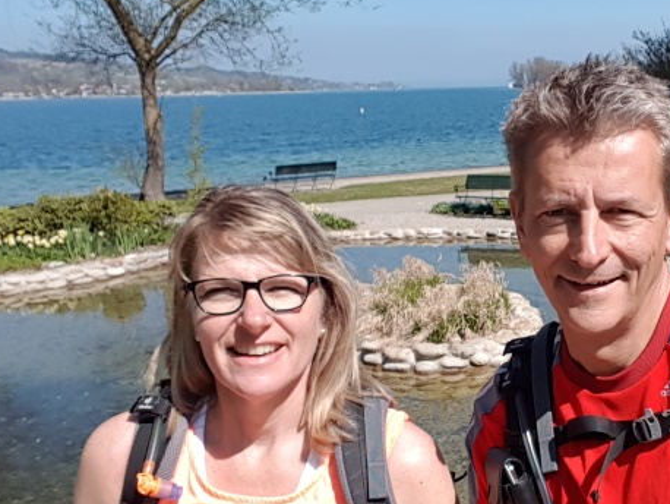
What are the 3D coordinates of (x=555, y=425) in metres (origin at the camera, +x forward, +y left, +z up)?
(1.55, -0.40, -0.31)

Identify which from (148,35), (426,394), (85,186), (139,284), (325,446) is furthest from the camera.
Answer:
(85,186)

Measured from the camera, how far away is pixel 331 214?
21429 mm

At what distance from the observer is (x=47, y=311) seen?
15.0 metres

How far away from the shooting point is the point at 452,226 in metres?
19.8

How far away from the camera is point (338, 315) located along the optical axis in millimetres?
2106

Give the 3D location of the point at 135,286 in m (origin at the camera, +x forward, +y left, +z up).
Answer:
(16.47, 3.40, -0.62)

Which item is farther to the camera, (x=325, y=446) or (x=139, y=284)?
(x=139, y=284)

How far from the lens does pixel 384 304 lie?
11.3m

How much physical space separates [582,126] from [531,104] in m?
0.12

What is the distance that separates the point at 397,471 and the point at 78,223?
17.8 metres

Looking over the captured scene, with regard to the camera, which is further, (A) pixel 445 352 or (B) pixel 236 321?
(A) pixel 445 352

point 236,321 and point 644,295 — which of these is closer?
point 644,295

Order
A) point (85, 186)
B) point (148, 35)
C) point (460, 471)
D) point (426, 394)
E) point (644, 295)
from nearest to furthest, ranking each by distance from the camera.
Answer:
point (644, 295) → point (460, 471) → point (426, 394) → point (148, 35) → point (85, 186)

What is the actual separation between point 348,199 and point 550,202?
23755mm

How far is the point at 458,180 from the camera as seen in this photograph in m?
28.8

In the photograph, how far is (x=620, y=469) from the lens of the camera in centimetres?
148

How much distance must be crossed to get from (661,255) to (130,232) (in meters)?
17.7

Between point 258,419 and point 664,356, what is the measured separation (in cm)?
92

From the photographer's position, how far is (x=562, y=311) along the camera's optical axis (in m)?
1.55

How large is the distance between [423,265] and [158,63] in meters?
16.9

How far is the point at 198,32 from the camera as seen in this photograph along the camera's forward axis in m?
27.1

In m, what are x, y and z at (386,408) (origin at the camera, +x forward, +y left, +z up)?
(1.96, -0.12, -0.34)
